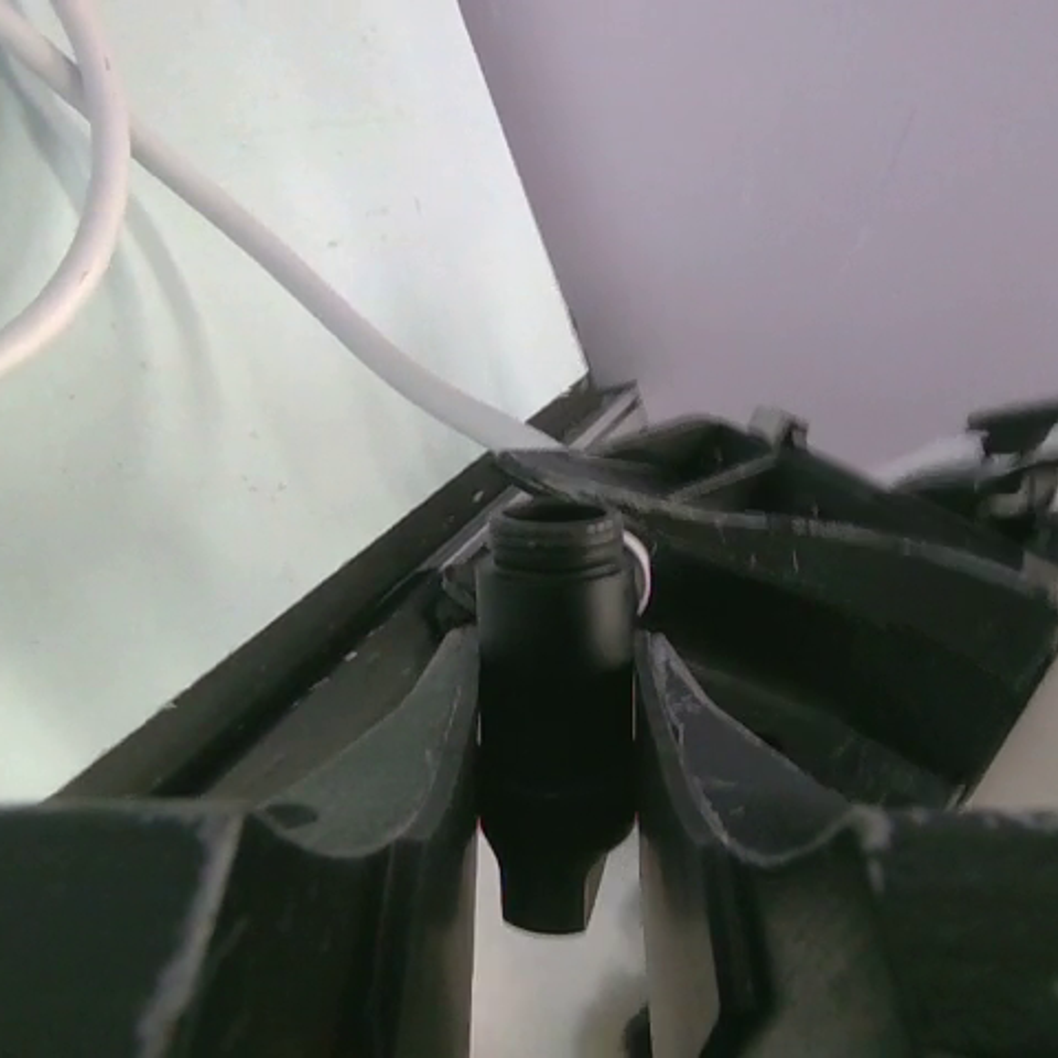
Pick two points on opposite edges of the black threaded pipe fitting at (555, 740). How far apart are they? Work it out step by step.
True size: about 6.4 cm
Edge pixels: (555, 501), (555, 933)
Size in pixels = 933 - 501 = 432 px
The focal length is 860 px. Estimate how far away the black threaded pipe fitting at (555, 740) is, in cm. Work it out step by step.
Distance from the camera = focal length * true size / size in pixels = 860 * 6.4 / 432 = 12.7 cm
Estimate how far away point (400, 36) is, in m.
0.61
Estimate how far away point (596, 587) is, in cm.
12.5
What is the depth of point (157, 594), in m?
0.38
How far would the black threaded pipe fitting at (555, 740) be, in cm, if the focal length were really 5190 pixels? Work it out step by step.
Distance from the camera = focal length * true size / size in pixels = 5190 * 6.4 / 432 = 76.9 cm
